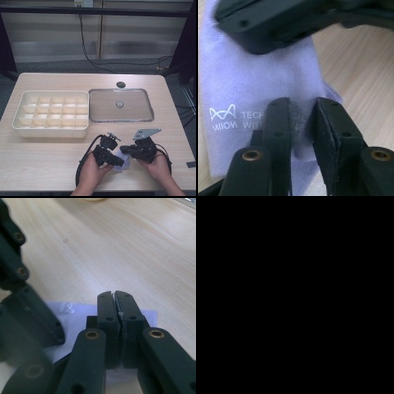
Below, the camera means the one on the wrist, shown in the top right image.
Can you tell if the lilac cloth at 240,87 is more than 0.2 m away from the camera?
No
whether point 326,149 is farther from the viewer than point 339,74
No
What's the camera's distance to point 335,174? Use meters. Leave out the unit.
0.071
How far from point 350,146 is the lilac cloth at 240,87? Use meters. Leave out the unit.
0.046
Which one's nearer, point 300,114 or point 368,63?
point 300,114
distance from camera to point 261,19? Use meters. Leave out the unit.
0.082
